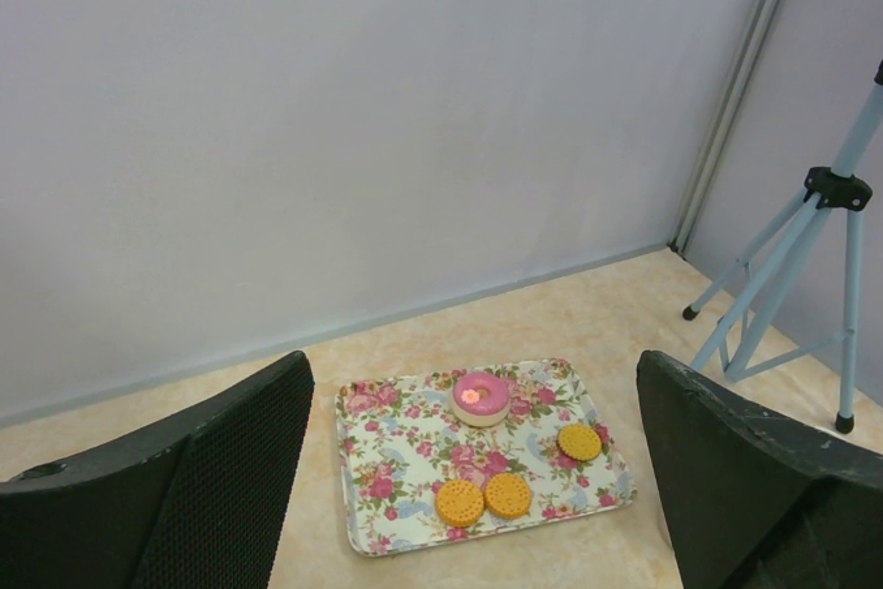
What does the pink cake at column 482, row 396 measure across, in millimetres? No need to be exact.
About 64 mm
